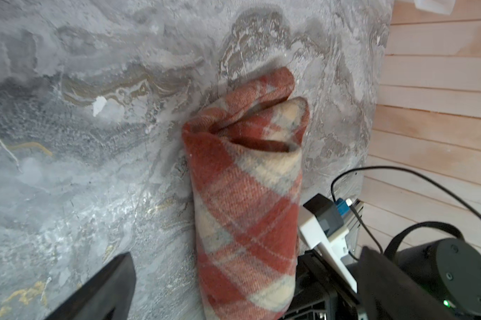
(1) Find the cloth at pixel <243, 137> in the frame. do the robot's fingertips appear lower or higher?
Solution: lower
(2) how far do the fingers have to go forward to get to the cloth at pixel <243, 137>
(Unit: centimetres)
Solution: 13.3 centimetres
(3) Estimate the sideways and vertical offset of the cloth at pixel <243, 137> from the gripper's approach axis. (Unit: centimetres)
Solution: 0.2 centimetres left / 2.1 centimetres down
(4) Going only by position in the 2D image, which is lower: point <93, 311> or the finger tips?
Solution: point <93, 311>
